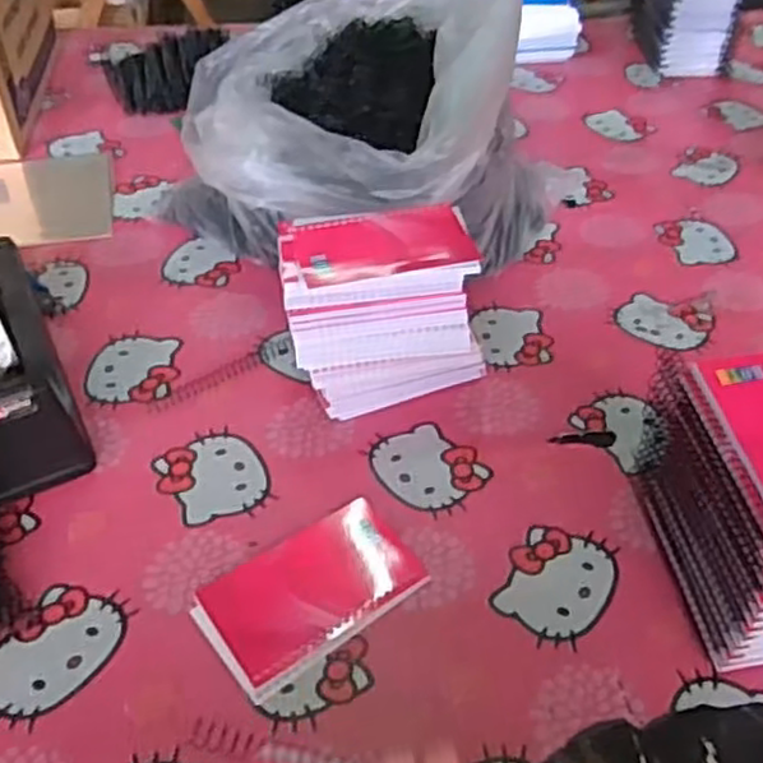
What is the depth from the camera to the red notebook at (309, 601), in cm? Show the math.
Edge pixels: (218, 658), (391, 531)
Real size parallel to the image plane ≈ 13.8 cm
Size in pixels = √((391 - 218)² + (658 - 531)²) = 215 px
Focal length ≈ 860 px
Depth = focal length · real size / size in pixels = 860 · 13.8 / 215 = 55.2 cm
